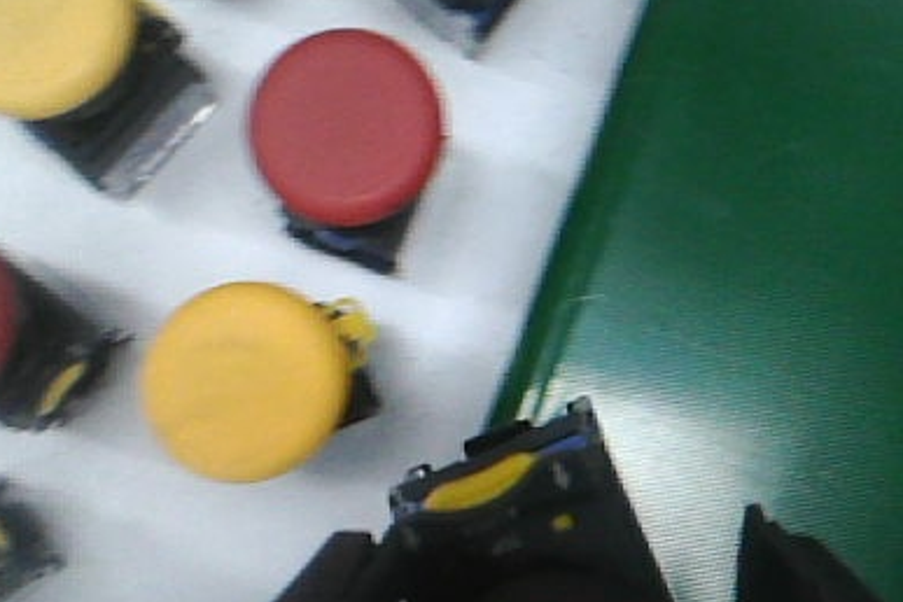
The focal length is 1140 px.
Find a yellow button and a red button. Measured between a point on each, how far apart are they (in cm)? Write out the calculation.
Yellow button: pixel (31, 15), depth ≈ 21.7 cm
Red button: pixel (346, 108), depth ≈ 22.2 cm
Offset across the image ≈ 6.0 cm
Depth offset = 22.2 - 21.7 = 0.5 cm
Total distance = sqrt(offset across the image^2 + depth offset^2) = sqrt(6.0^2 + 0.5^2) = 6.0 cm
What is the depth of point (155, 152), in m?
0.280
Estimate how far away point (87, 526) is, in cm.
28.5
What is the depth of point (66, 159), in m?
0.262
